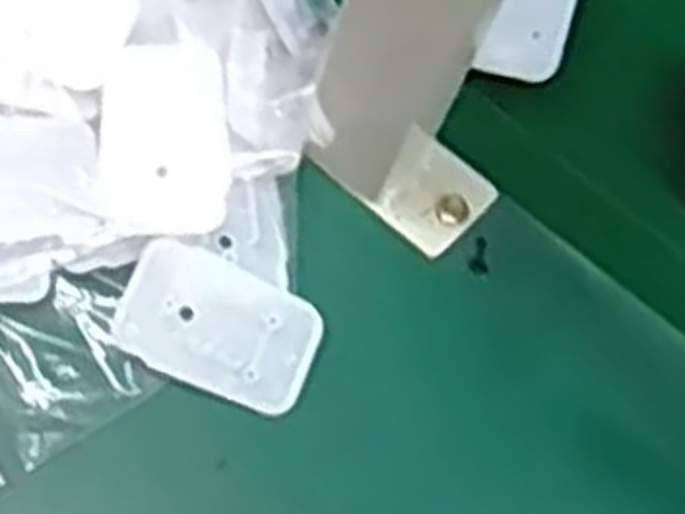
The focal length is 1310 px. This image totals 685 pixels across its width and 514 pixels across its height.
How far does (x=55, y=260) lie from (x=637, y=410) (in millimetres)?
207

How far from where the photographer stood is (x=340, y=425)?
0.469 metres

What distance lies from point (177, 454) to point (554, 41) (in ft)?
0.702

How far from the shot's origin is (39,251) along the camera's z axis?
17.72 inches

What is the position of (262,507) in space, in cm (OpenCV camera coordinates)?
(-2.7, 8.4, 45.2)

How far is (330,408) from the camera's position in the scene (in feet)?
1.542

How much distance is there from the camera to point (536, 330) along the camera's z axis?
497mm

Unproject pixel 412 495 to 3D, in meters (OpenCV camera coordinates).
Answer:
(0.022, 0.080, 0.465)

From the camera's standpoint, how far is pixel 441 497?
18.37 inches

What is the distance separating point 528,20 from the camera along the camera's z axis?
1.705 feet

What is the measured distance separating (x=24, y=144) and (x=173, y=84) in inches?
2.33

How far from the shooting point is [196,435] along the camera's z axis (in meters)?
0.455

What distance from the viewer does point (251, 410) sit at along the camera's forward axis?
46.1 centimetres

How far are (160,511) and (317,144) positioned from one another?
144 millimetres

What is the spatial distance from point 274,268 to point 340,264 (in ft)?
0.082

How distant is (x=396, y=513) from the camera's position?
0.461 m

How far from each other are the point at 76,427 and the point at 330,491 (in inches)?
3.49

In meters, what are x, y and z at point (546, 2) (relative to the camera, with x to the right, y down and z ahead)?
(0.075, -0.097, 0.522)
